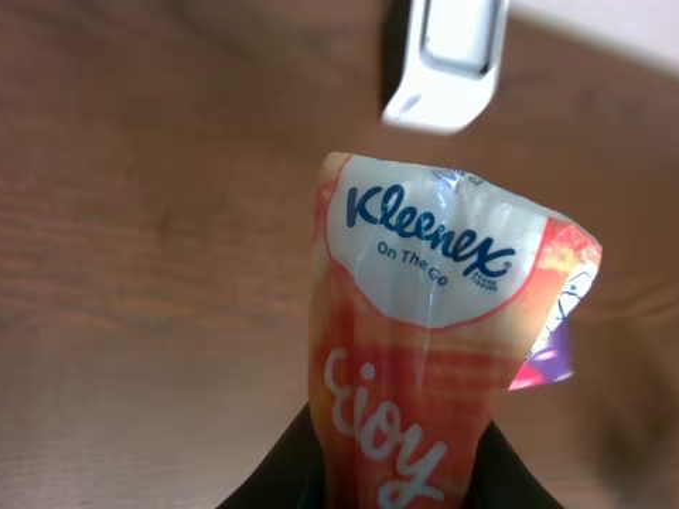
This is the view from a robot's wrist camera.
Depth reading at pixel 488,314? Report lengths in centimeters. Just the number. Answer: 6.8
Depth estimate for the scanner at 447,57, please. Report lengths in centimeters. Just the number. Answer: 36.8
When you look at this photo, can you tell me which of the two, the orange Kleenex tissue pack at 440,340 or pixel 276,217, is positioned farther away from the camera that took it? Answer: pixel 276,217
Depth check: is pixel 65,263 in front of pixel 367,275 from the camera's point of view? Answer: no
